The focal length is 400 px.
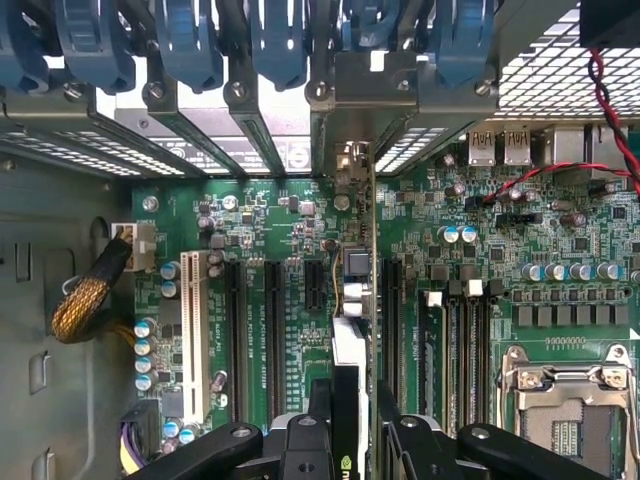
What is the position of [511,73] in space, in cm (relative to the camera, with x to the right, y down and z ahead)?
(6.2, -5.5, 12.5)

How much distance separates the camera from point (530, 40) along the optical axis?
0.095m

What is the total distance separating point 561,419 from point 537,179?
0.130 metres

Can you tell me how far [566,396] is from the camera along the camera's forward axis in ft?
0.677

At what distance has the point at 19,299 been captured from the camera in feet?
0.454

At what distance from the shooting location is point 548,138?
185 millimetres

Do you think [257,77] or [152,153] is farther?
[152,153]

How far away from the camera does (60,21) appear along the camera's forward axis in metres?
0.081

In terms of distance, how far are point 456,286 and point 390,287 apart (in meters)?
0.033

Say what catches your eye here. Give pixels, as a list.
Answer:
- gpu (350, 300)

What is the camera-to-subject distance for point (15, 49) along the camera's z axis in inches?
3.29

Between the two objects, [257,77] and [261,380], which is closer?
[257,77]

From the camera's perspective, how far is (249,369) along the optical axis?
0.685ft

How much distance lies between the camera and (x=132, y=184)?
20.6 cm

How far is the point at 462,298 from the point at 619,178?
0.108 metres

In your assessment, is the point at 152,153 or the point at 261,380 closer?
the point at 152,153

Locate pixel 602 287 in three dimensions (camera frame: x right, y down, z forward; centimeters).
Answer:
(15.3, 2.3, 21.0)

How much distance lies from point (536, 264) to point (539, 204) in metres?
0.032
